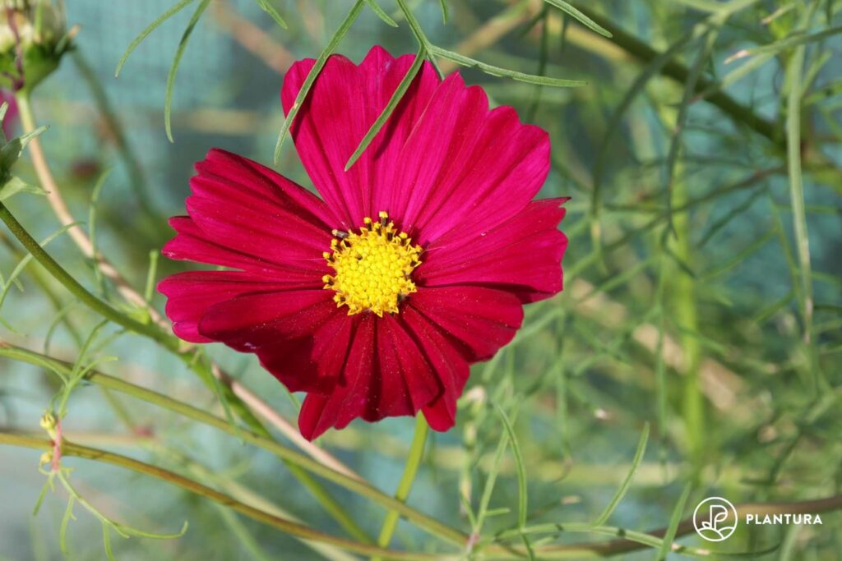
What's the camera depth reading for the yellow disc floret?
23.1 cm
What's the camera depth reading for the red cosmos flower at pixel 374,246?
23.3 cm
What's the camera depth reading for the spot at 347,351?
22.2 cm
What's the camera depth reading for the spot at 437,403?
20.2 cm
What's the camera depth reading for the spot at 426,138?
21.7 cm
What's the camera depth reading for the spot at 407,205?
23.0 cm
